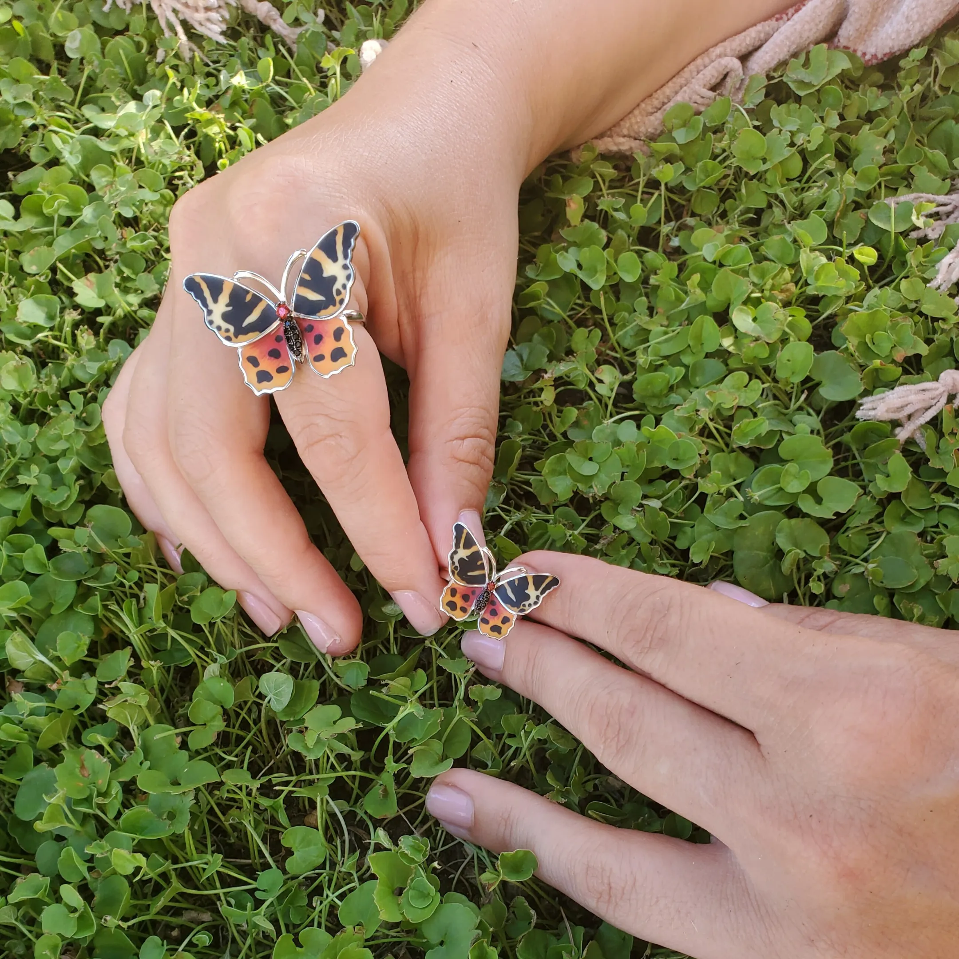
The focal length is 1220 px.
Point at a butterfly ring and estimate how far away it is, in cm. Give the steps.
Position in the image: (287, 315)
Opposite edges: (222, 340), (352, 285)
Size in pixels = √((352 - 222)² + (340 - 285)²) = 141 px
Real size ≈ 2.7 cm
Distance = focal length × real size / size in pixels = 1220 × 2.7 / 141 = 23.4 cm
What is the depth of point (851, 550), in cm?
26.5
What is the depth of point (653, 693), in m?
0.236
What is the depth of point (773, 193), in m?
0.302
